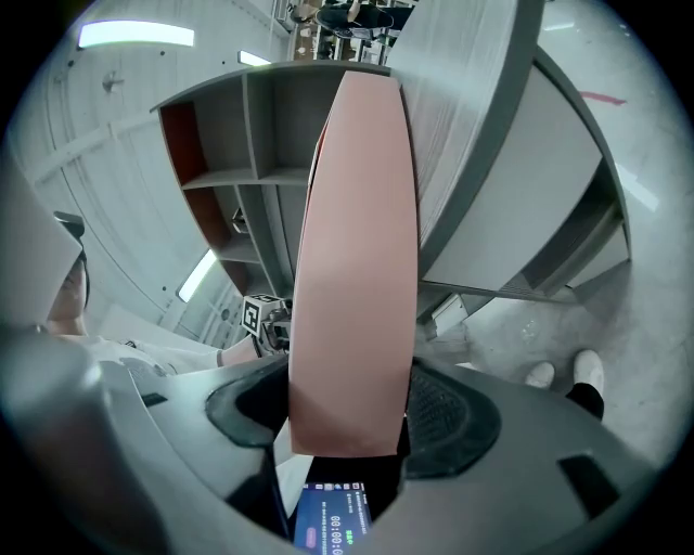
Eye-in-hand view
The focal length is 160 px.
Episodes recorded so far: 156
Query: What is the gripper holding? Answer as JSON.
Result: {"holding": "flat pink folder-like object"}
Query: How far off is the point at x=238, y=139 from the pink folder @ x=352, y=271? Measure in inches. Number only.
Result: 23.6
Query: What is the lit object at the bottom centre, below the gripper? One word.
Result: Screen
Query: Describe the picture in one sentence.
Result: A fisheye view from a gripper shows a flat pink object held upright in front of grey shelving, with a person at the left and a pair of light-coloured shoes on the floor at the right.
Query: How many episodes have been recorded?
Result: 156 episodes
